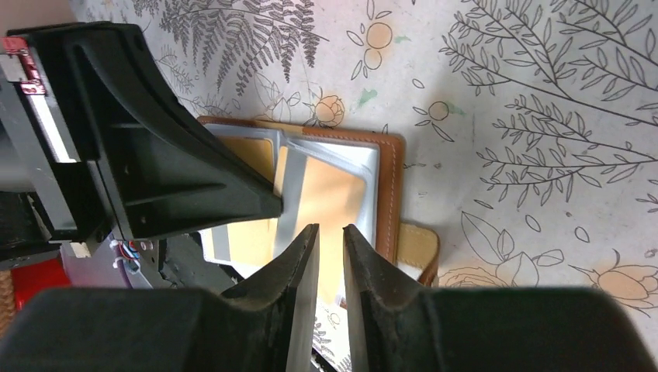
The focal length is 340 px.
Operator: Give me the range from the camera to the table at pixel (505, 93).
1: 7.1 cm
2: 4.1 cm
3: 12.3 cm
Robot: 3
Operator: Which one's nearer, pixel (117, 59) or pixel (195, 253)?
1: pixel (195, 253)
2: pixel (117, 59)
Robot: 2
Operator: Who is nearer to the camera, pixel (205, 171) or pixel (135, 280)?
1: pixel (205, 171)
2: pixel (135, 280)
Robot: 1
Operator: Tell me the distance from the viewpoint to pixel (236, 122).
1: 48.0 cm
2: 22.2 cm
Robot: 2
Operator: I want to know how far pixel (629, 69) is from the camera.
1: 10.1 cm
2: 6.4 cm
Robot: 1
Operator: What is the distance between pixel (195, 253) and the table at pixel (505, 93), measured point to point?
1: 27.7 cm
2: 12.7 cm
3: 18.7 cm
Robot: 1
